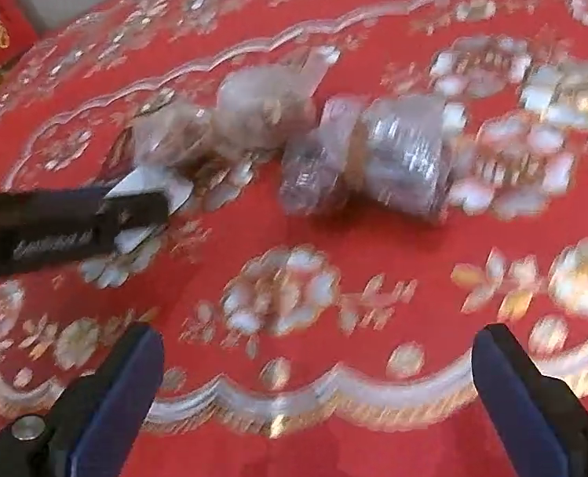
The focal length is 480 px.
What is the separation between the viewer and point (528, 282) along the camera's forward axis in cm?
16.4

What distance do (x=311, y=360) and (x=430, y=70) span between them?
0.173 meters

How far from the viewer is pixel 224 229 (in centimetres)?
24.1

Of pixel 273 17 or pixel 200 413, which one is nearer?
pixel 200 413

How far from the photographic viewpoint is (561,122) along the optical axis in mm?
197

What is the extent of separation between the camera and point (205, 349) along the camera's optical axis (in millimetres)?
202

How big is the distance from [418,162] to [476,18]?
158mm

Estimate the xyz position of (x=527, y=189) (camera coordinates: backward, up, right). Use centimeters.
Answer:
(-18.6, 1.9, 9.8)

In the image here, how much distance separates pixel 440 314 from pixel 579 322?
0.052 m

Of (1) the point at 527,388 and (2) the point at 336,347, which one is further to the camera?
(2) the point at 336,347

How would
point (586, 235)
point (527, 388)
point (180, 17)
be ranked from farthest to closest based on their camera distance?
point (180, 17) → point (586, 235) → point (527, 388)

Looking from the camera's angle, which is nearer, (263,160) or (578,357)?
(578,357)

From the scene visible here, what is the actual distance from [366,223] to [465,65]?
0.380ft

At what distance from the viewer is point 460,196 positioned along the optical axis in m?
0.198

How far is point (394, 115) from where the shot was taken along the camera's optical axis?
185mm

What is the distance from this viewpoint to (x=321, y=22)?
0.332 metres

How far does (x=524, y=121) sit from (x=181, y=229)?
18.3cm

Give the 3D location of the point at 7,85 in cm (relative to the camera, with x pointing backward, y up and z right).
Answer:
(-58.2, 21.1, -41.6)

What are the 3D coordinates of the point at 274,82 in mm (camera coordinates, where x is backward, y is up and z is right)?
(-228, 76, -10)

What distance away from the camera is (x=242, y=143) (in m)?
0.240

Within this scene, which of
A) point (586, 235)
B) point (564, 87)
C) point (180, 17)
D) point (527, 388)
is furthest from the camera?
point (180, 17)

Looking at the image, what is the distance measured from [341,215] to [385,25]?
161mm

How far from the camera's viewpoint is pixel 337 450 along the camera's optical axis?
0.514 feet
